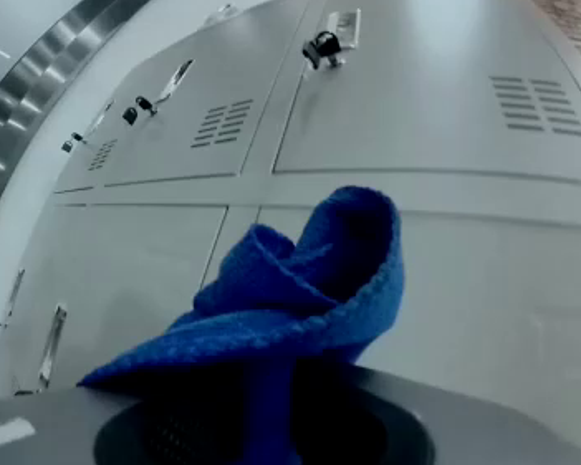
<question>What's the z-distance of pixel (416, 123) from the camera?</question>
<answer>roughly 169 millimeters</answer>
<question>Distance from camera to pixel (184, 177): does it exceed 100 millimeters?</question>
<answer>yes</answer>
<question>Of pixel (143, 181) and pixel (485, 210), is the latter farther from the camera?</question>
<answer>no</answer>
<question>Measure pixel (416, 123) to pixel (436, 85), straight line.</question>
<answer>roughly 51 millimeters</answer>
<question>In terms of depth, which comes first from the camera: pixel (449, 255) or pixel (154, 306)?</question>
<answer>pixel (449, 255)</answer>
